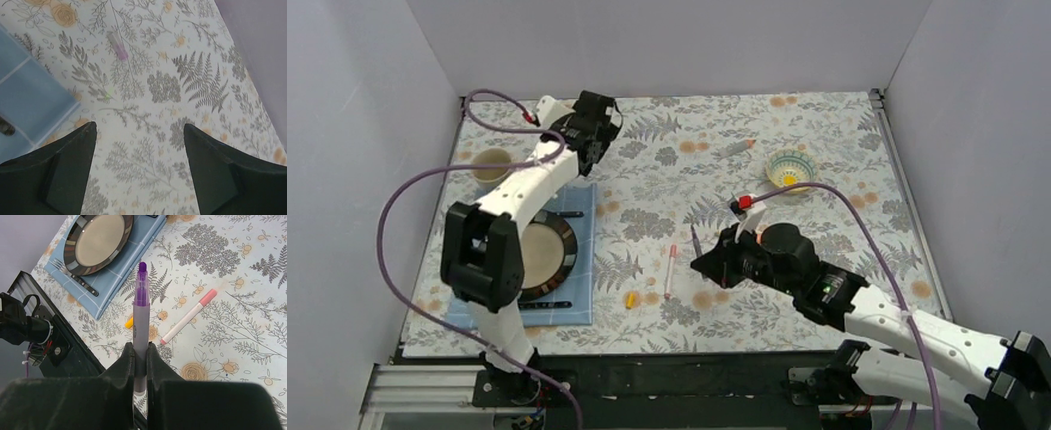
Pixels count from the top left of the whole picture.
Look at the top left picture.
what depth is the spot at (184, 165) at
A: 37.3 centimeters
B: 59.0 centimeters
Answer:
A: 37.3 centimeters
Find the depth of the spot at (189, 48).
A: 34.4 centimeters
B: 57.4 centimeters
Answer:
A: 34.4 centimeters
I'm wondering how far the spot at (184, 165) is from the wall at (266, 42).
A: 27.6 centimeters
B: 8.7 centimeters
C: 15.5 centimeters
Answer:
A: 27.6 centimeters
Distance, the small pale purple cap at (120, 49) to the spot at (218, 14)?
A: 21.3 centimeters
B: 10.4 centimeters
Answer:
A: 21.3 centimeters
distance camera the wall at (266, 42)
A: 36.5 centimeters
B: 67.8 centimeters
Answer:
A: 36.5 centimeters
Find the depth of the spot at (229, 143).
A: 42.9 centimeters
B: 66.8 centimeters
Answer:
A: 42.9 centimeters
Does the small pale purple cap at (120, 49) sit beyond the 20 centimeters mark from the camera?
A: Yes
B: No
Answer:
A: Yes
